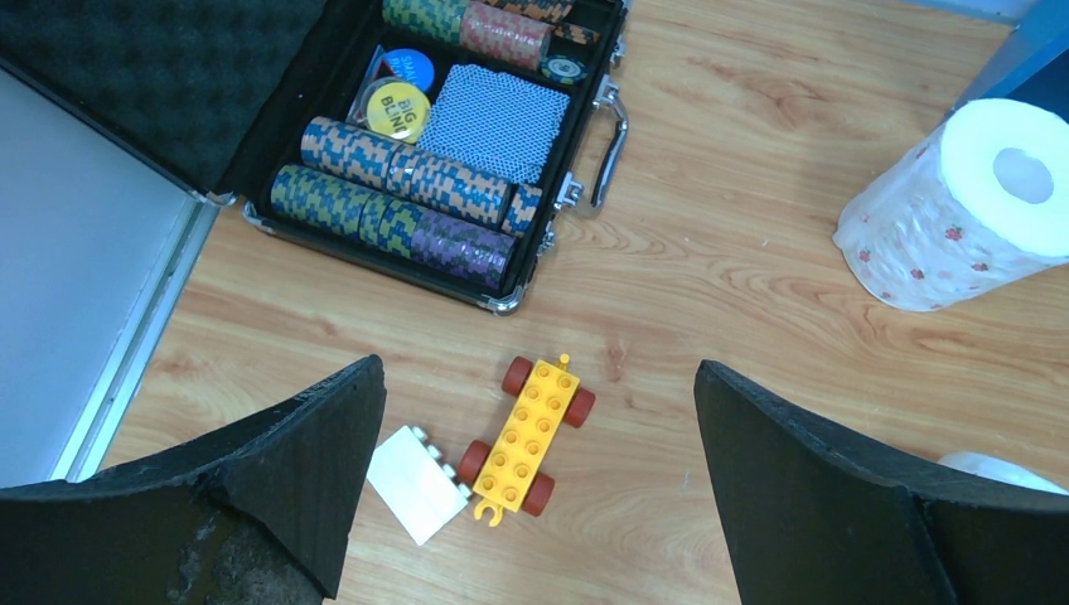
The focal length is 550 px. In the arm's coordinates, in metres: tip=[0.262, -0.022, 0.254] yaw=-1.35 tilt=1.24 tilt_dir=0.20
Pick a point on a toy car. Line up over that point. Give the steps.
Toy car: at (502, 475)
Spot straight below the gripper: (524, 448)
Offset right in the picture ≈ -0.014 m
Offset up in the picture ≈ -0.017 m
Picture right, in the arm's axes = (cos(yaw), sin(yaw)) = (cos(-1.35), sin(-1.35)) = (0.219, -0.976)
Picture up, in the arm's axes = (-sin(yaw), cos(yaw)) = (0.976, 0.219)
Move = offset right × picture right + offset up × picture up = -0.014 × (0.219, -0.976) + (-0.017) × (0.976, 0.219) = (-0.020, 0.010) m
Target = tip + move = (0.262, -0.022) + (-0.020, 0.010) = (0.242, -0.012) m
Distance to move = √((-0.020)² + 0.010²) = 0.022 m
Lined up before moving (within 0.02 m)? 0.022 ≥ 0.02, so no
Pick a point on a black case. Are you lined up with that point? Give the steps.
Black case: at (202, 78)
Spot straight below the gripper: (524, 448)
Offset right in the picture ≈ -0.219 m
Offset up in the picture ≈ 0.227 m
Picture right, in the arm's axes = (cos(yaw), sin(yaw)) = (cos(-1.35), sin(-1.35)) = (0.219, -0.976)
Picture up, in the arm's axes = (-sin(yaw), cos(yaw)) = (0.976, 0.219)
Move = offset right × picture right + offset up × picture up = -0.219 × (0.219, -0.976) + 0.227 × (0.976, 0.219) = (0.174, 0.263) m
Target = tip + move = (0.262, -0.022) + (0.174, 0.263) = (0.436, 0.241) m
Distance to move = √(0.174² + 0.263²) = 0.315 m
Lined up (within 0.02 m)? 0.315 ≥ 0.02, so no
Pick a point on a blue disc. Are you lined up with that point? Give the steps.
Blue disc: at (410, 63)
Spot straight below the gripper: (524, 448)
Offset right in the picture ≈ -0.100 m
Offset up in the picture ≈ 0.307 m
Picture right, in the arm's axes = (cos(yaw), sin(yaw)) = (cos(-1.35), sin(-1.35)) = (0.219, -0.976)
Picture up, in the arm's axes = (-sin(yaw), cos(yaw)) = (0.976, 0.219)
Move = offset right × picture right + offset up × picture up = -0.100 × (0.219, -0.976) + 0.307 × (0.976, 0.219) = (0.278, 0.165) m
Target = tip + move = (0.262, -0.022) + (0.278, 0.165) = (0.540, 0.143) m
Distance to move = √(0.278² + 0.165²) = 0.323 m
Lined up (within 0.02 m)? 0.323 ≥ 0.02, so no
